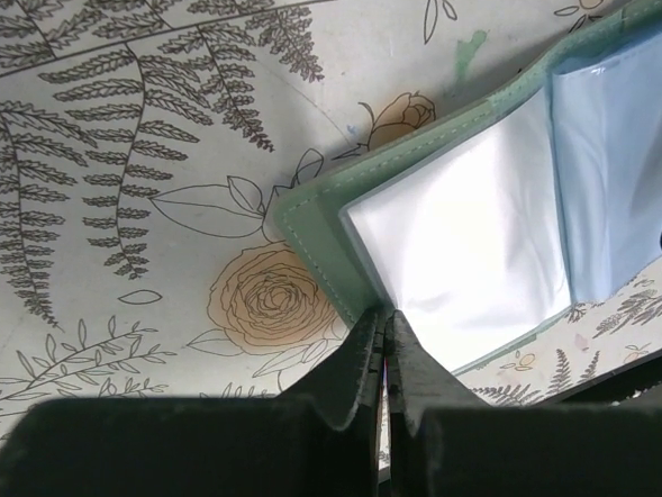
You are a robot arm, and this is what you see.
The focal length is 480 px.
How far away does the point at [64, 126] sit from the point where this was shot? Give it in millimetres. Return JSON.
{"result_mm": 100}

What's the camera depth reading for the point at [455, 38]? Give it in millimetres. Return JSON.
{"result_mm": 110}

Estimate depth: the point at [148, 235]. Give it in millimetres. Return JSON.
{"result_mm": 118}

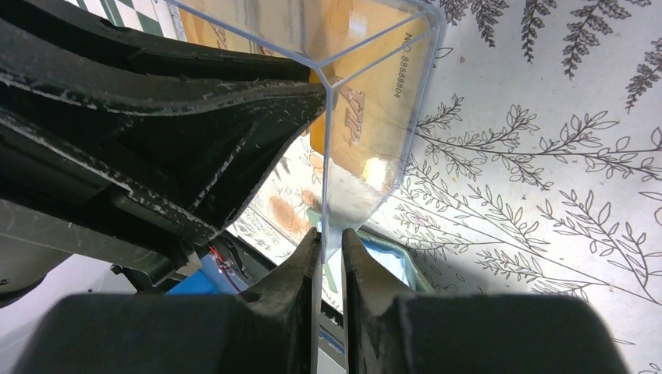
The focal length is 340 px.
How far away does the point at [569, 65] sit from the point where this was shot? Give it in millimetres. Return JSON.
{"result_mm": 100}

What's the camera depth reading for the point at [386, 57]? Give it in millimetres. Return JSON.
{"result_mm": 135}

Estimate depth: the point at [319, 224]. Give it in millimetres. Return JSON.
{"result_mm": 252}

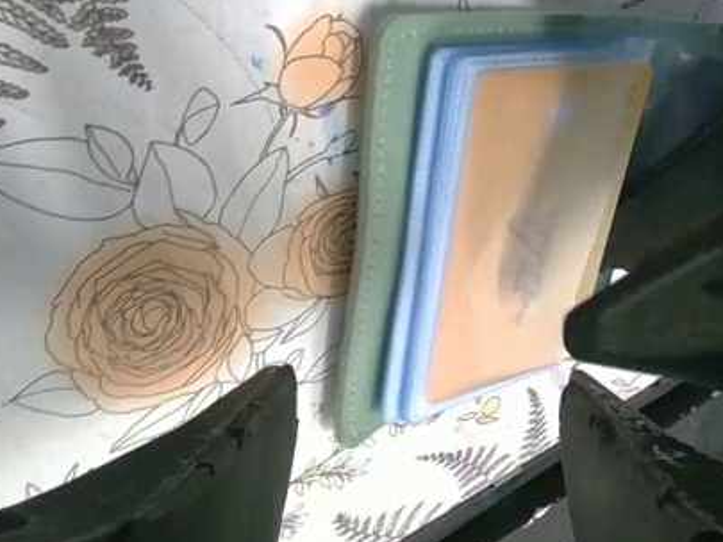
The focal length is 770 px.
How far away does the point at [357, 157] sit from the point where this was shot? Give it in millimetres. Return JSON.
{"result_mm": 160}

What's the camera depth reading for the point at [304, 161]? Give it in millimetres. Return JSON.
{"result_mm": 153}

Estimate depth: the point at [545, 405]. Give it in millimetres. Return JSON.
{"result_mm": 250}

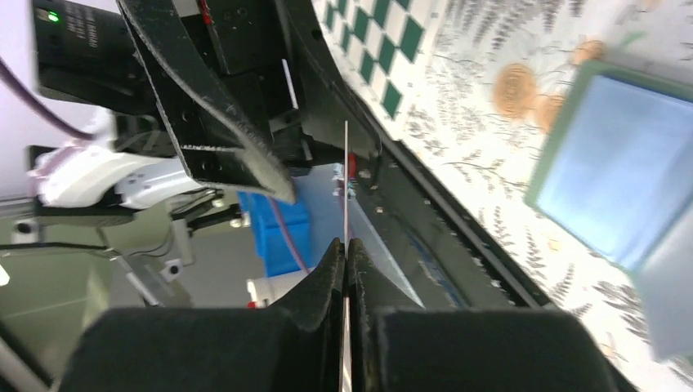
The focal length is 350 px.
How far away does the point at [582, 184] sit from the point where this was shot? Give it in millimetres. Return JSON.
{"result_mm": 217}

What's the camera depth reading for the point at [319, 282]? Give it in millimetres. Return JSON.
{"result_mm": 94}

Estimate depth: the point at [575, 165]. Give it in millimetres. Return JSON.
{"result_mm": 218}

